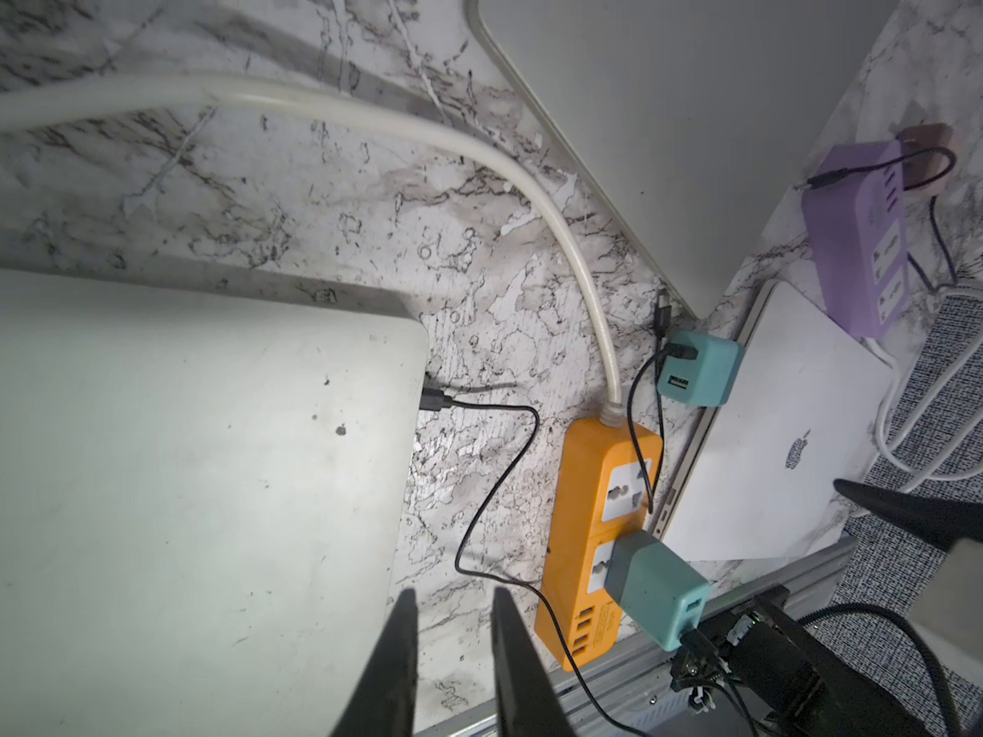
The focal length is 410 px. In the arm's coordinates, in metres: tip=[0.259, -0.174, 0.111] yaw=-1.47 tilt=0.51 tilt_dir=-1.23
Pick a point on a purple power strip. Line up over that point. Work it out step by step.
Purple power strip: at (859, 237)
Spot straight below the gripper: (343, 441)
Offset right in the picture ~ 0.348 m
Offset up in the picture ~ 0.065 m
Picture right, in the arm's axes = (cos(yaw), sin(yaw)) = (cos(-1.47), sin(-1.47)) = (0.101, -0.995)
Picture up, in the arm's axes = (-sin(yaw), cos(yaw)) = (0.995, 0.101)
Move = offset right * picture right + offset up * picture up = 0.348 * (0.101, -0.995) + 0.065 * (0.995, 0.101) = (0.100, -0.340) m
Goal = tip + move = (0.259, -0.174) + (0.100, -0.340) = (0.359, -0.514) m
Length of the move = sqrt(0.100**2 + (-0.340)**2) = 0.354 m
Lined up to begin with (within 0.02 m)? 0.354 >= 0.02, so no
